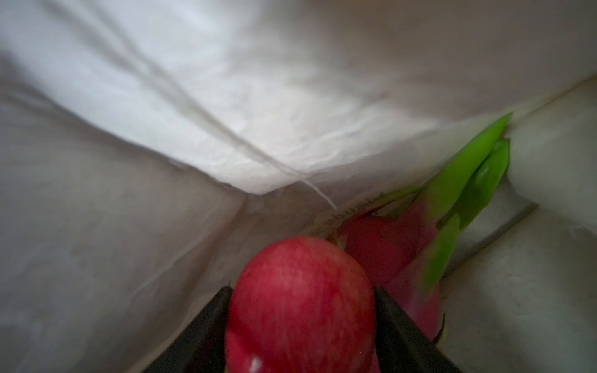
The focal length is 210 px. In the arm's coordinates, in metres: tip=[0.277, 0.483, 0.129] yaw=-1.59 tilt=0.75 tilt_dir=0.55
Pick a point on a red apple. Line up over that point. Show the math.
Red apple: at (300, 316)
Where the gripper would land: (298, 299)
Offset right in the image ≈ 0.013 m
Offset up in the image ≈ 0.005 m (measured parallel to the ground, though from here the point appears below the landing spot)
Image right, in the arm's axes = (cos(yaw), sin(yaw)) = (cos(-1.59), sin(-1.59)) = (-0.019, -1.000)
Image up, in the arm's axes = (-sin(yaw), cos(yaw)) = (1.000, -0.019)
Move = offset right · image right + offset up · image up = 0.013 · (-0.019, -1.000) + 0.005 · (1.000, -0.019) = (0.005, -0.013) m
Target = tip + move = (0.277, 0.483) + (0.005, -0.013) = (0.282, 0.470) m
Distance to move = √(0.005² + (-0.013)²) = 0.014 m
Lined up to begin with (within 0.02 m)? 0.014 < 0.02, so yes
